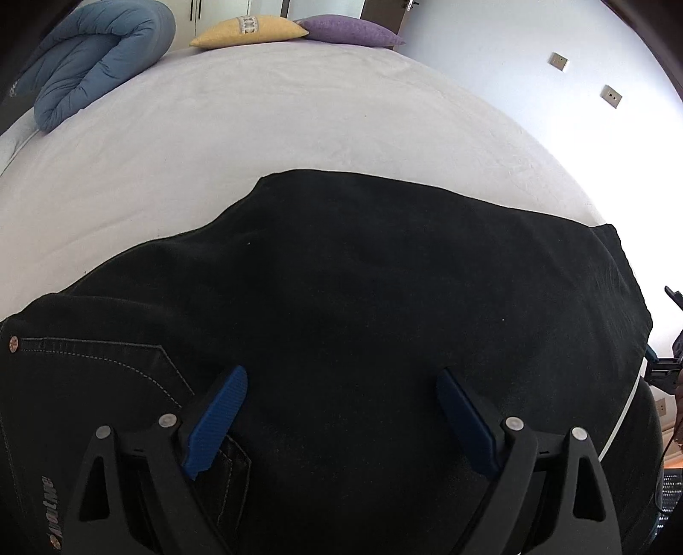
farther from camera: the spot at column 352, row 271 or the spot at column 389, row 400?
=> That's the spot at column 352, row 271.
What's the z-distance of the spot at column 312, row 235 from the camera? [cm]
=> Close to 14.7 centimeters.
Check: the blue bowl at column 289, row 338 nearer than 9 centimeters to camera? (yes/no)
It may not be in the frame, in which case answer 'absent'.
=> absent
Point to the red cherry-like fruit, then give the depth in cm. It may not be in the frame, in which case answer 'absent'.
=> absent
